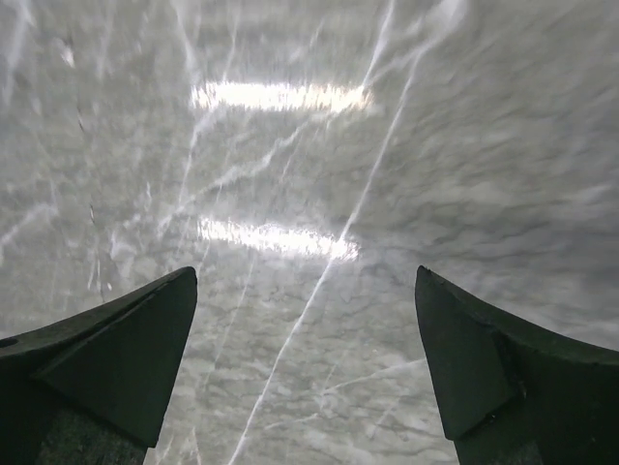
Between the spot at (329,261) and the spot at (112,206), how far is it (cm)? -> 15.9
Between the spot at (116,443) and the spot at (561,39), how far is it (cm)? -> 21.2
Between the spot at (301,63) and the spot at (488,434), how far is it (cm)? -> 17.9
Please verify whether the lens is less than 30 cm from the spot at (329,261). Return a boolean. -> true
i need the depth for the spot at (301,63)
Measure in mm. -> 196
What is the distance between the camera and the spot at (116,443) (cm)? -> 9.2
